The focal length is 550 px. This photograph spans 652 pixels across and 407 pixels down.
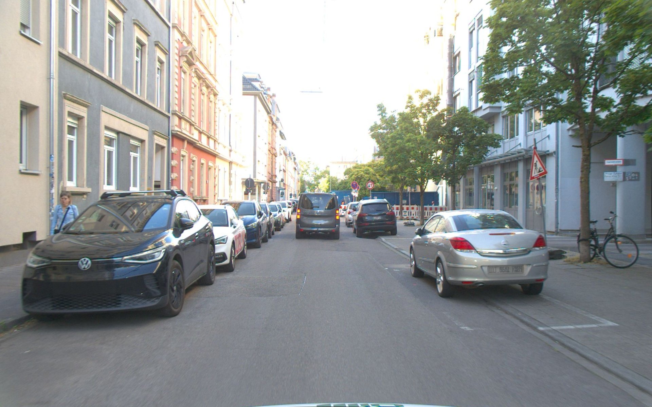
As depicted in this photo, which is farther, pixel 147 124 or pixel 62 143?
pixel 147 124

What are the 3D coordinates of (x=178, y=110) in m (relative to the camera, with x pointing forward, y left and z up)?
(24.19, 6.76, 3.79)

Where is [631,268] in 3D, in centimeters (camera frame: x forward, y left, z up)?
(1177, -645, -139)

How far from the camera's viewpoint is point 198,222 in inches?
376

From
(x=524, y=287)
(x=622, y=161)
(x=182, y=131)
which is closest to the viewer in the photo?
(x=524, y=287)

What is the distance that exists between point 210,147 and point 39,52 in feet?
66.8

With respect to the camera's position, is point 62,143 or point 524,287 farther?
point 62,143

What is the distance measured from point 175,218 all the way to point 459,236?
4.41 metres

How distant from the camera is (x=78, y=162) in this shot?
14971 millimetres

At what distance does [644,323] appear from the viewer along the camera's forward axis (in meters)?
6.88

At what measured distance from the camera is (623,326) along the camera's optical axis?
6.81m

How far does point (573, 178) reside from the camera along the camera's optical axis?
23.2 meters

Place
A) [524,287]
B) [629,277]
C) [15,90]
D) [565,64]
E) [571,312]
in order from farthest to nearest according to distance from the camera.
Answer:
[565,64], [15,90], [629,277], [524,287], [571,312]

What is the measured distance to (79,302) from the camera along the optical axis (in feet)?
22.5

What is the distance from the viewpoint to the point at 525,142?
27.4 meters

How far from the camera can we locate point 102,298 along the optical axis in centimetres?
667

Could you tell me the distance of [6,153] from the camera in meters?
10.9

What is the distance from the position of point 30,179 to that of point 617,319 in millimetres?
11361

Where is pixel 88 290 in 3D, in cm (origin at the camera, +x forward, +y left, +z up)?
(661, 293, -104)

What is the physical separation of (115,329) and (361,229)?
1875 centimetres

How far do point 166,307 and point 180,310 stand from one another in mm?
324

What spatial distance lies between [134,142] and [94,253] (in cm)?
1374

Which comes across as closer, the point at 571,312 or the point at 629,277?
the point at 571,312
